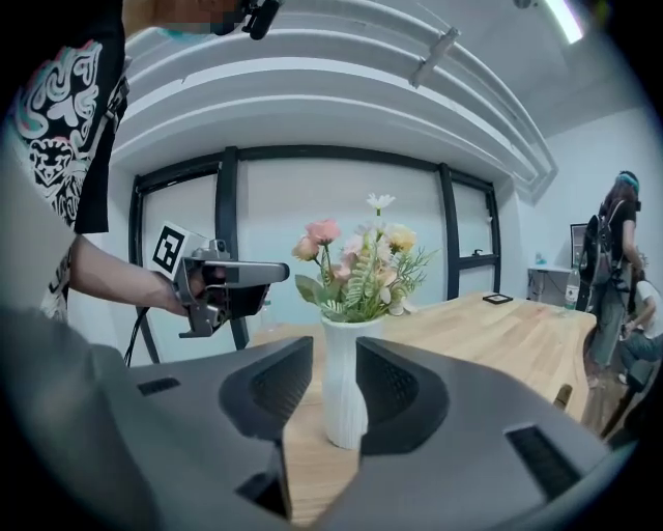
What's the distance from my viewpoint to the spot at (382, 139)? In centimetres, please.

88.2 cm

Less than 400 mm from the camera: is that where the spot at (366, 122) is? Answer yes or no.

No

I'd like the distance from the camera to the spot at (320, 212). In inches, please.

40.5 in

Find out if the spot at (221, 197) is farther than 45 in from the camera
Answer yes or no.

No

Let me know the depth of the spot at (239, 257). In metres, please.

0.947 m

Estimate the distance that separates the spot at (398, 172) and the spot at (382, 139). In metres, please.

0.329 m

